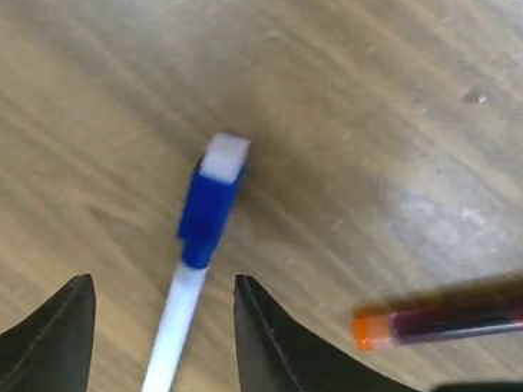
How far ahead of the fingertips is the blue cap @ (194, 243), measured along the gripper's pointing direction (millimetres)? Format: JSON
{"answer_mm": 13}
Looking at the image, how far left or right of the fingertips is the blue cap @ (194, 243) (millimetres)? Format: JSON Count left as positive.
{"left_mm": -8}
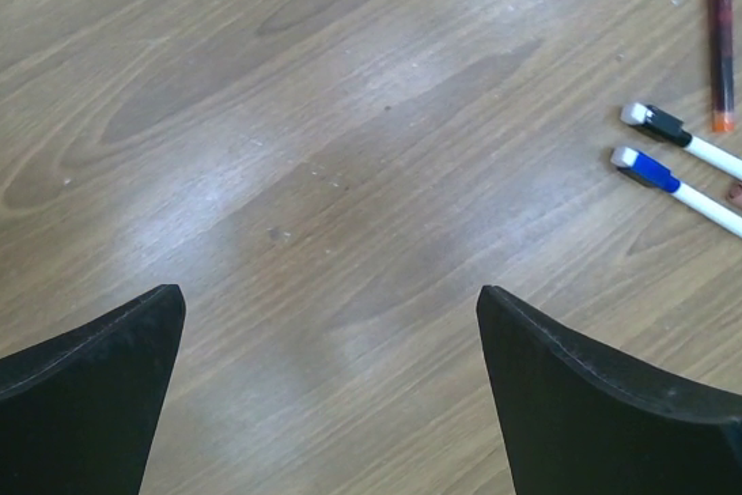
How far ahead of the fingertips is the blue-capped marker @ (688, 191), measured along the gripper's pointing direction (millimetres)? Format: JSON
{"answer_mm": 126}
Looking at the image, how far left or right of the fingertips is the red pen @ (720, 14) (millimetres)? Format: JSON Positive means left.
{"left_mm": -211}
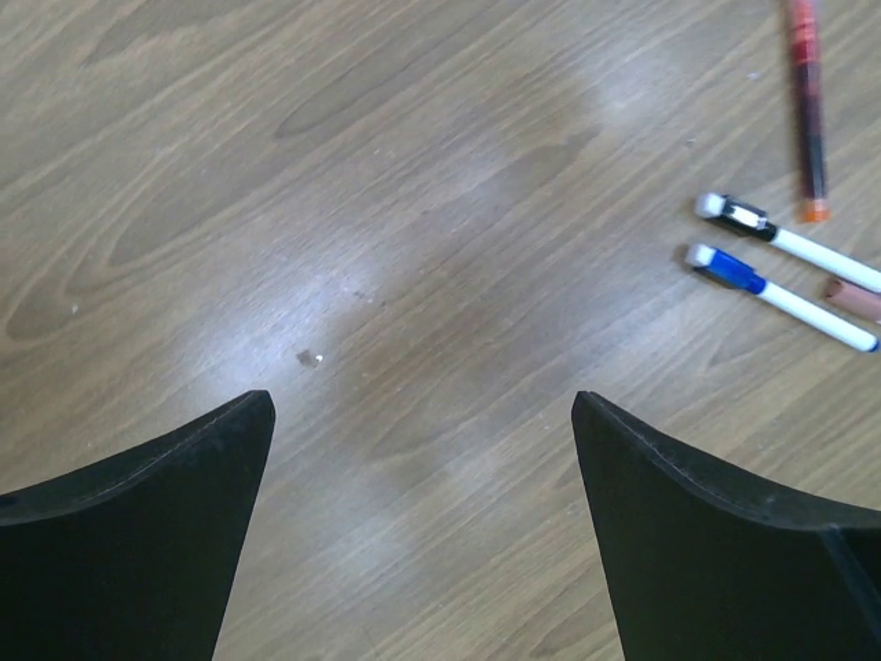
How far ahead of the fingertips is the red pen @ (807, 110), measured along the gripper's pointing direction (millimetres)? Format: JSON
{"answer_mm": 169}
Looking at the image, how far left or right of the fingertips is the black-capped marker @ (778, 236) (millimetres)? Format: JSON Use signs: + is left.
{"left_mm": -169}
